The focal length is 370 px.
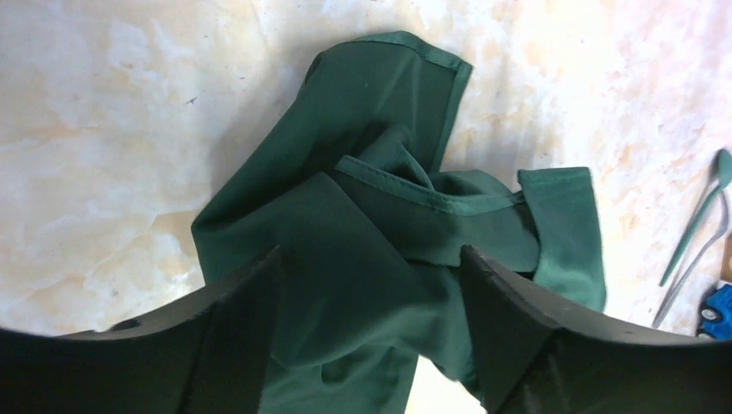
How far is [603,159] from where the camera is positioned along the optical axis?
31.9 cm

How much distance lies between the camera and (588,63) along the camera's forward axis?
0.906 feet

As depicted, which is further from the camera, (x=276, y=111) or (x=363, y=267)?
(x=276, y=111)

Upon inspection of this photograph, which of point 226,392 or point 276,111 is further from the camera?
point 276,111

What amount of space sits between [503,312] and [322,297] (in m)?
0.07

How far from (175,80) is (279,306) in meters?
0.10

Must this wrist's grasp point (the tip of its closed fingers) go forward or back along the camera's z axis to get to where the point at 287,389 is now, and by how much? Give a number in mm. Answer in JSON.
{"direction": "forward", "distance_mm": 27}

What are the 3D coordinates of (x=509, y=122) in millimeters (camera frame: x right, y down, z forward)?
(93, -57, 252)

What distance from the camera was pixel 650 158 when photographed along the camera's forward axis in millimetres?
357

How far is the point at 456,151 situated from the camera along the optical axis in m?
0.23

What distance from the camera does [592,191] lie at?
0.749 ft

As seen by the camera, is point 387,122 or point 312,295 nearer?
point 312,295

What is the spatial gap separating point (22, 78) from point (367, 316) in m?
0.15

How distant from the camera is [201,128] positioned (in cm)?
16.1

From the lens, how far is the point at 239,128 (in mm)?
168

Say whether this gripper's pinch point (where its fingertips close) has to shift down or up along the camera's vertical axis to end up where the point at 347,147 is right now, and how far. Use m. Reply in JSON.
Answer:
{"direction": "up", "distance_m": 0.048}

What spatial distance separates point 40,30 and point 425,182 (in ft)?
0.50

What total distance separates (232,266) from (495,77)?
0.19 m

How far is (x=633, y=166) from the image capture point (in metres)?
0.34

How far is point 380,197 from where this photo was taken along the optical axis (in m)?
0.15

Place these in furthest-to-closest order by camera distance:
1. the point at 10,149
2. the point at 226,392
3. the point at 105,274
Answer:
the point at 105,274 → the point at 10,149 → the point at 226,392

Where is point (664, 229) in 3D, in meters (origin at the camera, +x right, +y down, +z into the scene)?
(0.328, 0.026, 0.414)

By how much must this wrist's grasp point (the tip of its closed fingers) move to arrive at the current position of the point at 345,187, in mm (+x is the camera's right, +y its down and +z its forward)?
(-11, -27, 8)

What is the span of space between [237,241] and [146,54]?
0.08m

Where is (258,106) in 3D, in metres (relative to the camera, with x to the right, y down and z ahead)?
(-0.052, -0.046, 0.170)

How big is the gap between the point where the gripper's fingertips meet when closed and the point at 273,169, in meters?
0.06

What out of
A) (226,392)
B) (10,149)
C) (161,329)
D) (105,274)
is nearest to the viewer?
(161,329)
